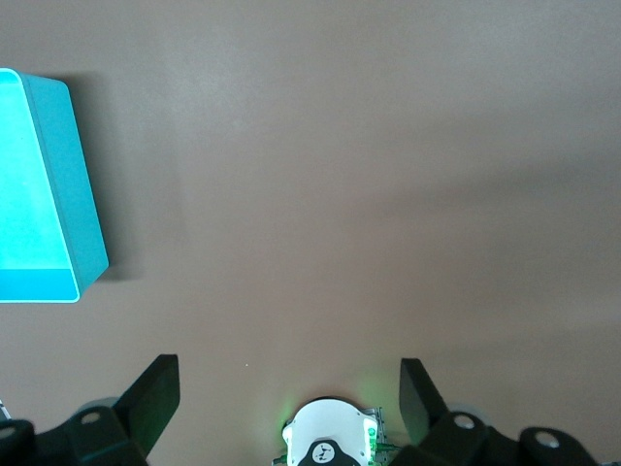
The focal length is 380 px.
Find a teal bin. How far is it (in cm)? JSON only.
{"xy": [52, 249], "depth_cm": 63.9}
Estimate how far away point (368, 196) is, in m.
0.589
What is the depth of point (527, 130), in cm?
54.8
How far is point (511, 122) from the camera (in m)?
0.545
